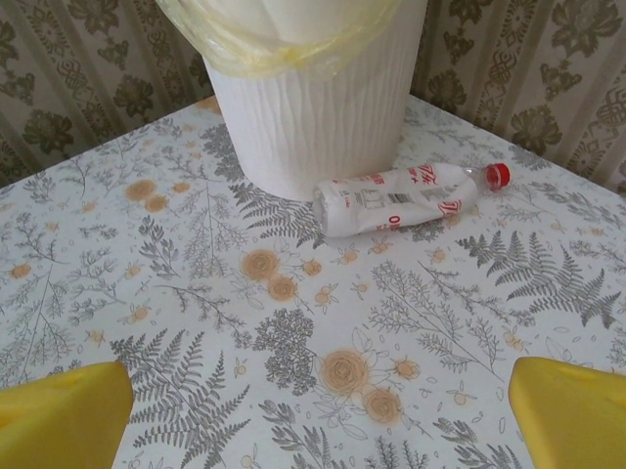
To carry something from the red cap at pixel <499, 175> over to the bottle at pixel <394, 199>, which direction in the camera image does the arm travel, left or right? left
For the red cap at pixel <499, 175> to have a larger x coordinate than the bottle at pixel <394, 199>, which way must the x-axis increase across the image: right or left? right
